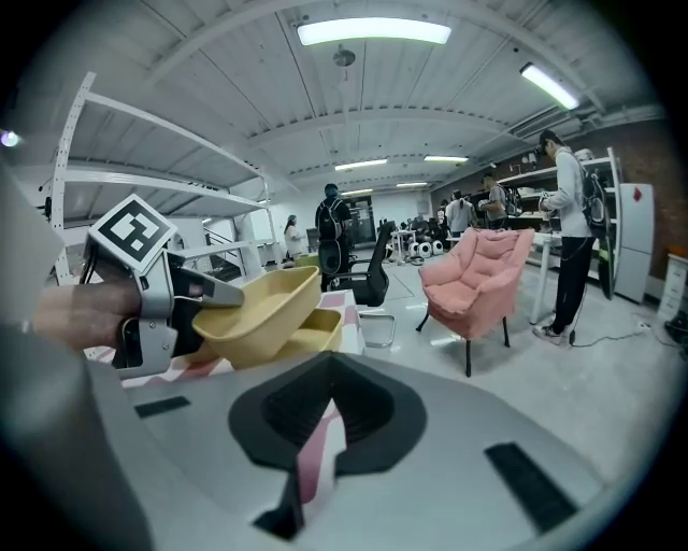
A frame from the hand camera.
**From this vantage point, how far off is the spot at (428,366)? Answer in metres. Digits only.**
1.00

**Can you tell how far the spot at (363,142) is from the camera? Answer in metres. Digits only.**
2.99

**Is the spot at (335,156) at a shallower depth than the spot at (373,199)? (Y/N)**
Y

